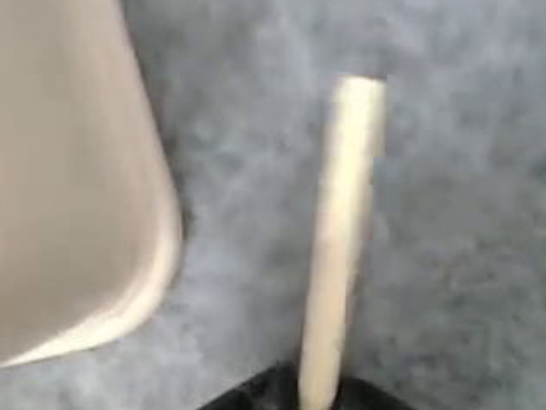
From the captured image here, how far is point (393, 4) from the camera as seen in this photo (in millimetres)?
109

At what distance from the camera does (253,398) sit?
11.0cm

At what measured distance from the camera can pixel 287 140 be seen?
0.114 metres

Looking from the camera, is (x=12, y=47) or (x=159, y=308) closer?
(x=12, y=47)

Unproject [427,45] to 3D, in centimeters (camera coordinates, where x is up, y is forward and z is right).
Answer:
(2.2, 10.8, 2.1)

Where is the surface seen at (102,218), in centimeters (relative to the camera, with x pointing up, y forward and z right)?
(-0.2, 10.1, -2.1)

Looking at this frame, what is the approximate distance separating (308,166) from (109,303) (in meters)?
0.034

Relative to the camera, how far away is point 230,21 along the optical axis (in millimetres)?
115

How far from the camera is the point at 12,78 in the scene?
9.2 cm

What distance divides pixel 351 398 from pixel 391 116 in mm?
41

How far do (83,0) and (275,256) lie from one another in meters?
0.044

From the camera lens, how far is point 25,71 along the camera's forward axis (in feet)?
0.311

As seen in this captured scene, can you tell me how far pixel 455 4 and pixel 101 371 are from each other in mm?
76

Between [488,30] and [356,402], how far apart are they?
5.5cm

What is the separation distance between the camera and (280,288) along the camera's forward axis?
116mm

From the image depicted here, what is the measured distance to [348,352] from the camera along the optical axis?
11.5 centimetres

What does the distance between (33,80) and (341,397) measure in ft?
0.191

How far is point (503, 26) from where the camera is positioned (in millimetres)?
105

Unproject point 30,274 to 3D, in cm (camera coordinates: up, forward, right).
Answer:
(-0.7, 8.5, -2.5)
